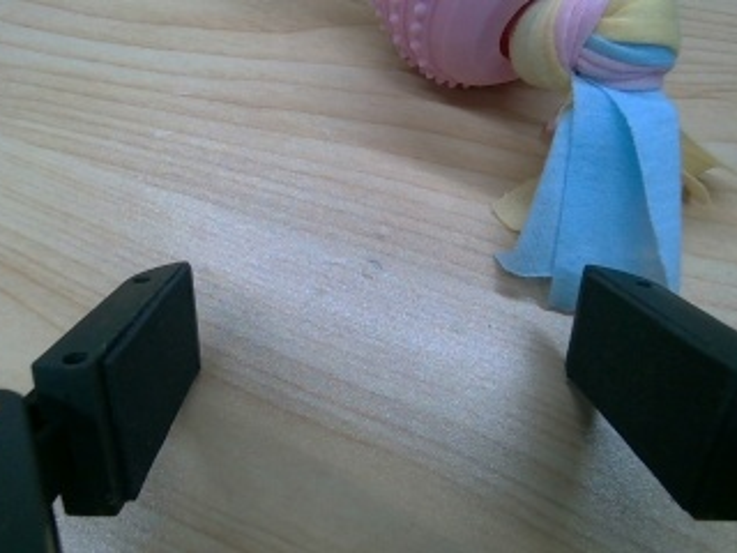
What's the z-distance of point (537, 275) from the camera? Round it.
Roughly 11cm.

What's the z-distance of point (295, 176) from the camera? Round it.
Roughly 12cm.

What's the z-distance of point (213, 208) from the camera? Round it.
Roughly 12cm.

What's the z-distance of point (141, 206) from the camera? Round it.
Roughly 12cm.

